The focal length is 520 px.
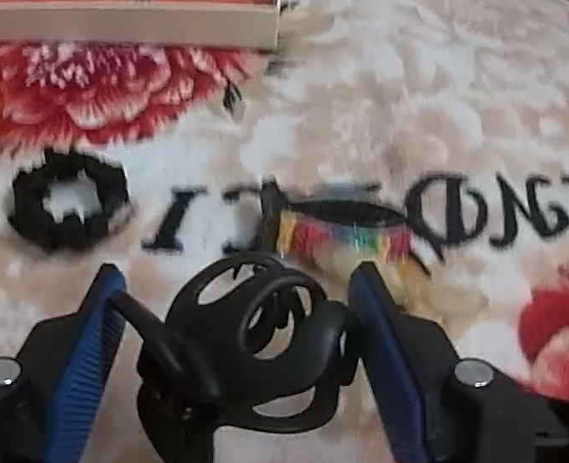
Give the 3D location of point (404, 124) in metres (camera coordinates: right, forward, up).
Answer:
(0.073, 0.306, 0.063)

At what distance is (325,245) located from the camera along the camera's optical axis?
21.1 centimetres

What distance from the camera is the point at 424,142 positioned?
29.3 centimetres

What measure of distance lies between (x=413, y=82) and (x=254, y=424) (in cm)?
29.2

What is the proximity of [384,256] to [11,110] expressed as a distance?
0.819 feet

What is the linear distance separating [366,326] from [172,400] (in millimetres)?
41

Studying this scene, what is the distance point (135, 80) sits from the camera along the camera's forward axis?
1.098 feet

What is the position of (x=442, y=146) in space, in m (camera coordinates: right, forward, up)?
(0.093, 0.292, 0.047)

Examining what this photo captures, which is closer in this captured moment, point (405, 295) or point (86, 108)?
point (405, 295)

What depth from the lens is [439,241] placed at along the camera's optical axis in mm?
241

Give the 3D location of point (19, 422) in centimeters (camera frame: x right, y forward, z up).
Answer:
(-3.9, 6.8, -3.1)

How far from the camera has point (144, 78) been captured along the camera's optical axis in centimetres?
33.7

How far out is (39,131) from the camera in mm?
283

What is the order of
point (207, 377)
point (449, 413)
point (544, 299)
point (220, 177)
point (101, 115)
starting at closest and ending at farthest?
point (449, 413) → point (207, 377) → point (544, 299) → point (220, 177) → point (101, 115)

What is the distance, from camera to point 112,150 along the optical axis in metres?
0.279

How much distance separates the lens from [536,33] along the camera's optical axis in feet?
1.359

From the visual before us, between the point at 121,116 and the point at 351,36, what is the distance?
190 millimetres

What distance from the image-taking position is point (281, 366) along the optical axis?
0.322 ft

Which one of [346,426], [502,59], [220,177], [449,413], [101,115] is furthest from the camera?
[502,59]

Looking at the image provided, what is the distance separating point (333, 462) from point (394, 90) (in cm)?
24.8

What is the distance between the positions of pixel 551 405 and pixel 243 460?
0.112 metres

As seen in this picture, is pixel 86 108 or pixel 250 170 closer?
pixel 250 170

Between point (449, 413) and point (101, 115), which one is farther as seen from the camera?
point (101, 115)
